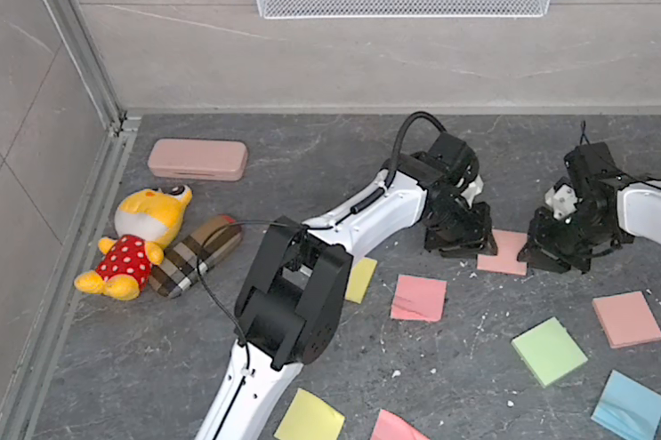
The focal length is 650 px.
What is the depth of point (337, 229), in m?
0.674
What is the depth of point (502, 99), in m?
1.256
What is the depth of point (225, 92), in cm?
124.8
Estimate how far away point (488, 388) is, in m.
0.897
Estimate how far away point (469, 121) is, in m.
1.229
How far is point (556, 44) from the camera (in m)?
1.151
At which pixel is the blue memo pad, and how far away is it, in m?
(634, 412), 0.867 m
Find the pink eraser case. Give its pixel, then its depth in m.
(221, 160), 1.126 m
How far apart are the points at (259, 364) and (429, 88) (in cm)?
70.1
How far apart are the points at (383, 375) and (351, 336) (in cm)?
7.6
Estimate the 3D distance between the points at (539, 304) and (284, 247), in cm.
48.2
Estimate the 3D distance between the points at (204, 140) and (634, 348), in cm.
80.4
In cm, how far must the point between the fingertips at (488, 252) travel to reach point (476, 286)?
5.8
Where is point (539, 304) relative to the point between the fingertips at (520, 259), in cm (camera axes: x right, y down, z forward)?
2.0, 6.2, -4.2
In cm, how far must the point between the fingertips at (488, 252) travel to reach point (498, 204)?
10.6
